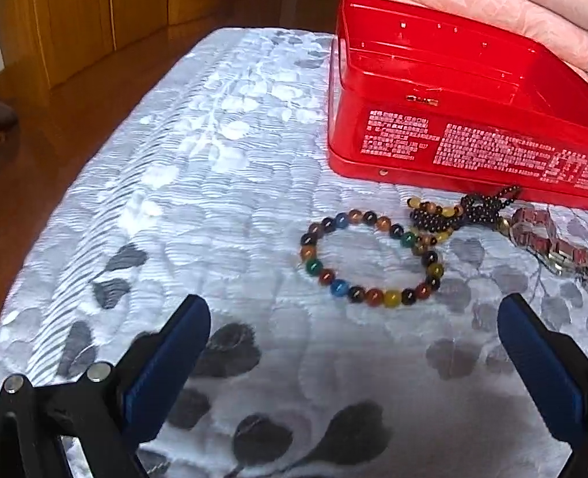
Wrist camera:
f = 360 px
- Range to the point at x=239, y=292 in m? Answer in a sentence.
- It's 0.157 meters away.
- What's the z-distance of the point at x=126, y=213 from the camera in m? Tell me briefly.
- Depth: 0.180 meters.
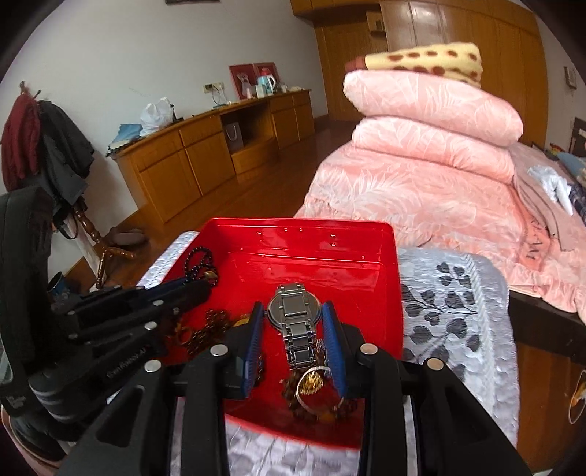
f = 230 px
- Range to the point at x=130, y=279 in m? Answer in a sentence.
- It's 1.107 meters away.
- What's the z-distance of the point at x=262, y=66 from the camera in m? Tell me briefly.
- Depth: 2.074 meters.
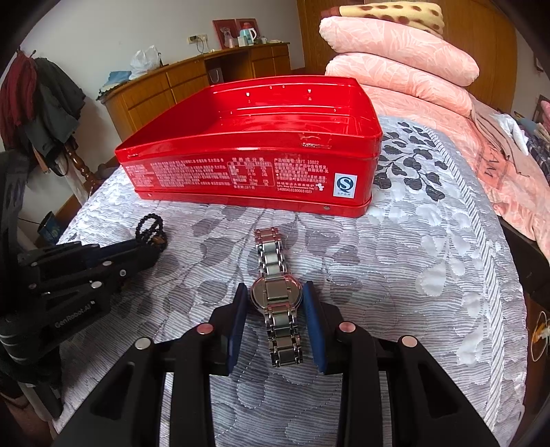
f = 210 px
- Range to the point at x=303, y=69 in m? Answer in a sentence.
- It's 3.043 meters away.
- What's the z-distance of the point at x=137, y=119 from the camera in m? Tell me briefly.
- Depth: 1.090 meters.
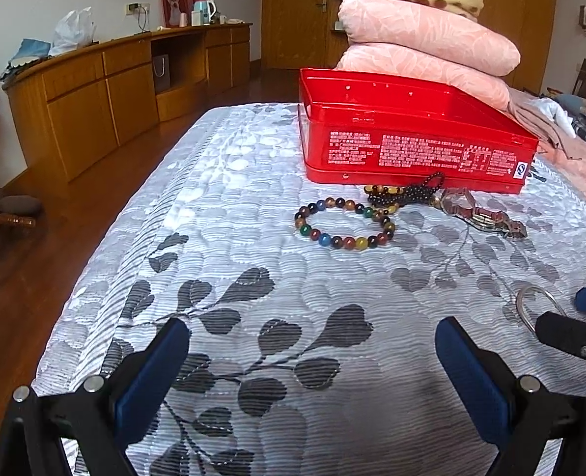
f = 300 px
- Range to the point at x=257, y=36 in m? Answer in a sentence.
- It's 3.419 meters away.
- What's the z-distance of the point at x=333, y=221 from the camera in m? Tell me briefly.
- Depth: 0.218 meters.
